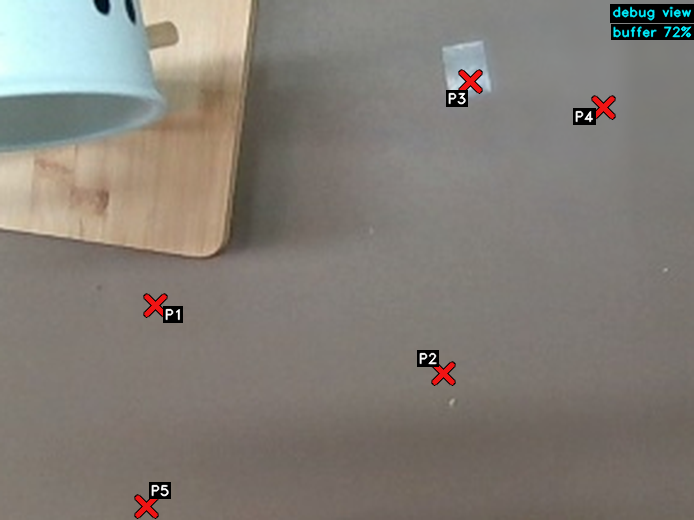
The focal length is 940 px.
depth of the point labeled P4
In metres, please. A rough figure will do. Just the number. 0.53
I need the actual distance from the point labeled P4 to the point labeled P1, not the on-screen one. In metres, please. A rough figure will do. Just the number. 0.29
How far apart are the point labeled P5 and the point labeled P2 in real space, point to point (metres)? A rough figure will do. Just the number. 0.20
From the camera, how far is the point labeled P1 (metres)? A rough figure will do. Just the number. 0.57
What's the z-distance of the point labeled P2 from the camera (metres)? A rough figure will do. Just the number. 0.55
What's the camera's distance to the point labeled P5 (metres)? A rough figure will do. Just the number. 0.58
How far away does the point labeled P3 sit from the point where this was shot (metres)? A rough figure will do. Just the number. 0.54
